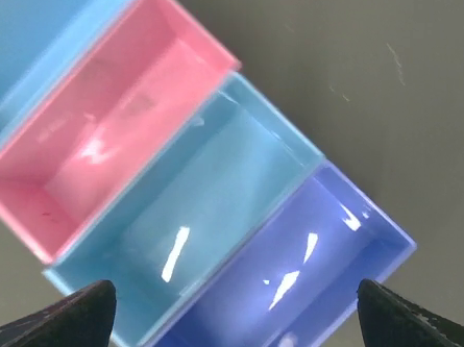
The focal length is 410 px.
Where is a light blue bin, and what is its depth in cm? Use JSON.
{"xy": [22, 32], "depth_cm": 28.9}
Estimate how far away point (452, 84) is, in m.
0.297
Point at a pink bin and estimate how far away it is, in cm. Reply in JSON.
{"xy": [156, 66], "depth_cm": 30.7}
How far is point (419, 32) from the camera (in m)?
0.297
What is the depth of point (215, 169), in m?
0.309
